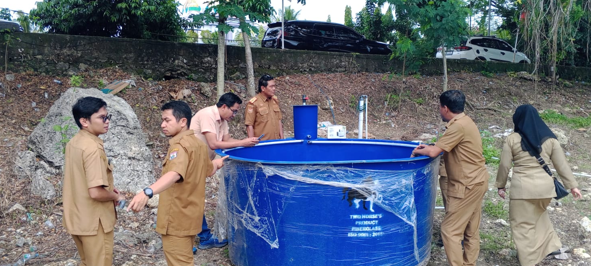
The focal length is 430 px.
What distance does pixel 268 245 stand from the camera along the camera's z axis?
3.19m

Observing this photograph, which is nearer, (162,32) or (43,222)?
(43,222)

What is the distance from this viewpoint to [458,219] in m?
3.33

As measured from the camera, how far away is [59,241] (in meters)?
4.19

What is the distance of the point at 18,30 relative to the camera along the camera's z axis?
24.0ft

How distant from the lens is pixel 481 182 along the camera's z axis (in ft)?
10.8

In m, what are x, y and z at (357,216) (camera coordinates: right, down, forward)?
(0.43, 0.58, 2.99)

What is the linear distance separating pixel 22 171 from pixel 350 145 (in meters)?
3.72

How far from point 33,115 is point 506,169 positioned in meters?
6.42

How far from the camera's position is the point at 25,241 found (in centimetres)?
411

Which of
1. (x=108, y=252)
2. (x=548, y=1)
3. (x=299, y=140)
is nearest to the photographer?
(x=108, y=252)

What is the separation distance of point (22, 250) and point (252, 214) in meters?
2.32

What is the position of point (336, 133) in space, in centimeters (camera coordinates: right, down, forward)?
(47, 0, 482)

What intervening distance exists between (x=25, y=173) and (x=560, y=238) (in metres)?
5.77

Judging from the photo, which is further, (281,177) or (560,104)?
(560,104)

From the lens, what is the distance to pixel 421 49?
9.48m

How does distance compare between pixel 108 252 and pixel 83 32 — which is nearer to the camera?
pixel 108 252

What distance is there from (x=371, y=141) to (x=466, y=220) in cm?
123

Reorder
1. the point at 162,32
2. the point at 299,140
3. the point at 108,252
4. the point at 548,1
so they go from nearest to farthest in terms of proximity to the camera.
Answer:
1. the point at 108,252
2. the point at 299,140
3. the point at 548,1
4. the point at 162,32

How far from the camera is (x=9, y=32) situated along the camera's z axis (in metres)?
7.10

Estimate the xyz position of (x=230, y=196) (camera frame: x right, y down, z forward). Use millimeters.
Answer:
(-520, 508, 3473)

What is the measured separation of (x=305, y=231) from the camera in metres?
3.03

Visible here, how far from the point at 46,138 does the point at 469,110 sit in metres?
8.59
